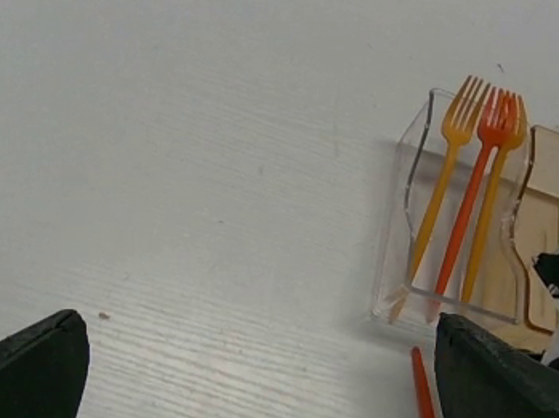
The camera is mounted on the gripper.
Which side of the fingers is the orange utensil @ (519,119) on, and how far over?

173 mm to the right, more or less.

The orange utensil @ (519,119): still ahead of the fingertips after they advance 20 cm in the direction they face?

Yes

